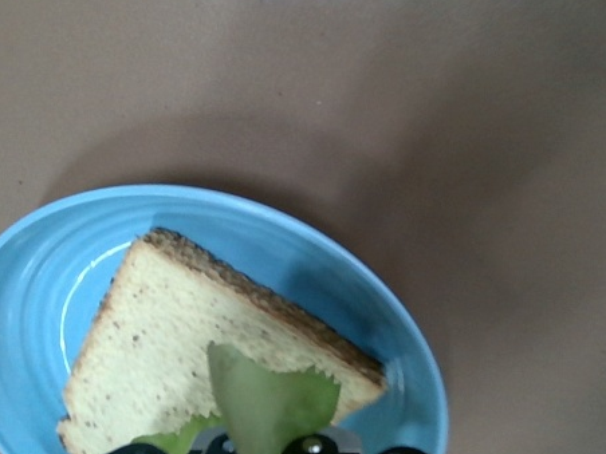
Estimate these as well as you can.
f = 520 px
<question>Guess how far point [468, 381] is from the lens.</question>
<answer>21.0 centimetres</answer>
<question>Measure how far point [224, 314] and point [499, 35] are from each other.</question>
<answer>13.0 centimetres</answer>
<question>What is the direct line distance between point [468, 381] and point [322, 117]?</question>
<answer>12.2 centimetres</answer>
